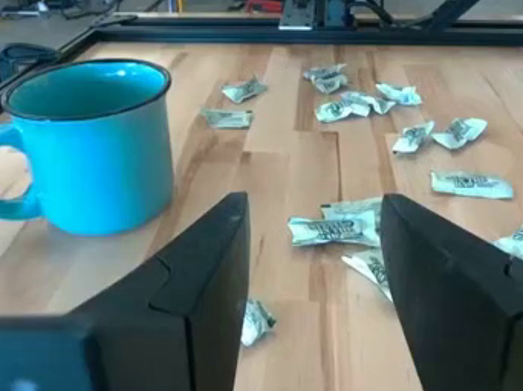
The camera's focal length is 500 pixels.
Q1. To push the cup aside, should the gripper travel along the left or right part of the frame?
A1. left

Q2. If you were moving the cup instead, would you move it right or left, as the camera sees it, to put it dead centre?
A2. right

